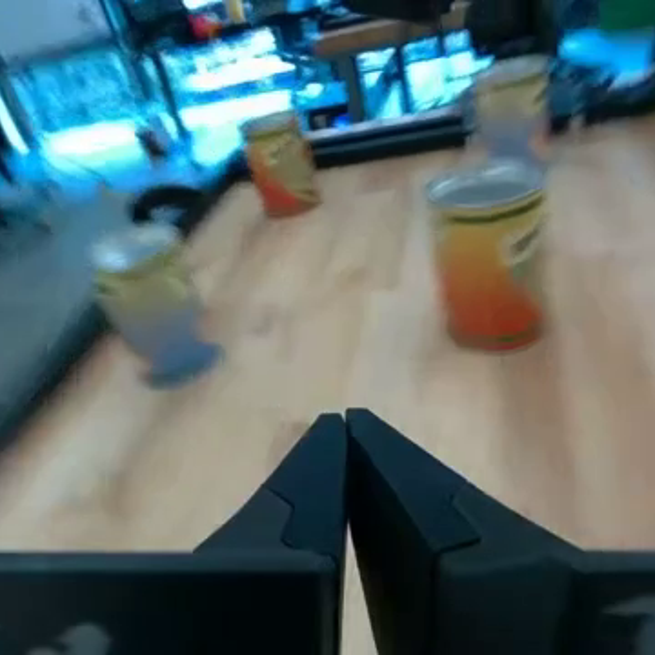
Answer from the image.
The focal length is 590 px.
The real width of the can @ <488, 199> is roughly 59 millimeters.
The z-distance from the camera to the can @ <488, 199> is 318 millimeters.
Tip to tip, the can @ <488, 199> measures about 111 millimeters.
